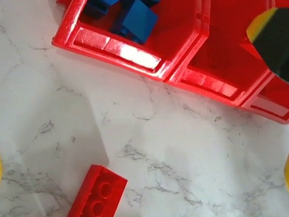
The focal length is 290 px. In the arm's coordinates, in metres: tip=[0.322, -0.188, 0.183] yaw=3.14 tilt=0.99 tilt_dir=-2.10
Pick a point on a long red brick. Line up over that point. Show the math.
Long red brick: at (93, 203)
Going straight down, the gripper lands at: (14, 154)
Gap right in the image ≈ 0.062 m
Gap up in the image ≈ -0.039 m
Image right, in the arm's axes = (cos(yaw), sin(yaw)) = (cos(3.14), sin(3.14)) = (-1.000, 0.002)
Image up, in the arm's axes = (-sin(yaw), cos(yaw)) = (-0.002, -1.000)
Move = gap right · image right + gap up · image up = 0.062 · (-1.000, 0.002) + (-0.039) · (-0.002, -1.000) = (-0.062, 0.039) m
Goal = tip + move = (0.322, -0.188) + (-0.062, 0.039) = (0.260, -0.149) m
Distance to move = √((-0.062)² + 0.039²) = 0.073 m
Lined up before the move (within 0.02 m)? 0.073 ≥ 0.02, so no
